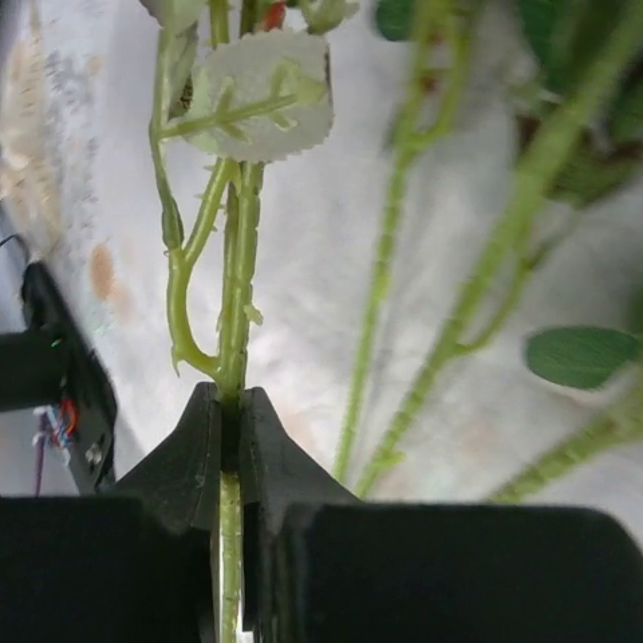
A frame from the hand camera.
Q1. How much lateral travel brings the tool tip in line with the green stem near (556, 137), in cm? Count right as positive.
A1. 9

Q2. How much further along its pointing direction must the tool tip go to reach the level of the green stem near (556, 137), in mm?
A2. 57

